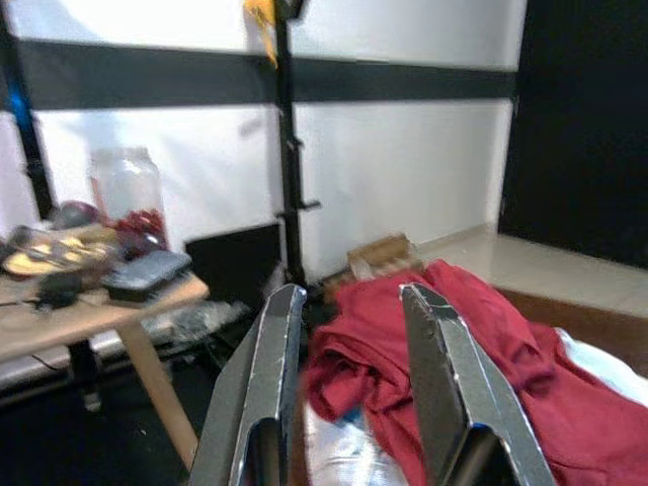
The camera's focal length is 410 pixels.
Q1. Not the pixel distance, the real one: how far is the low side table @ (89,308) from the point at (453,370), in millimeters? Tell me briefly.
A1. About 777 millimetres apart.

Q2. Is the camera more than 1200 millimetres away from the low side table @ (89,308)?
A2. no

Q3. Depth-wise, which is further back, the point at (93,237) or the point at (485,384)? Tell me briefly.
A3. the point at (93,237)

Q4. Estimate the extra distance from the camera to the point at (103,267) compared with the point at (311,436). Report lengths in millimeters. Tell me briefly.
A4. Estimated 464 millimetres.

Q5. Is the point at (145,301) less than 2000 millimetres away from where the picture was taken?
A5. yes

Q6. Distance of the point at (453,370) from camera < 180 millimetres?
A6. yes

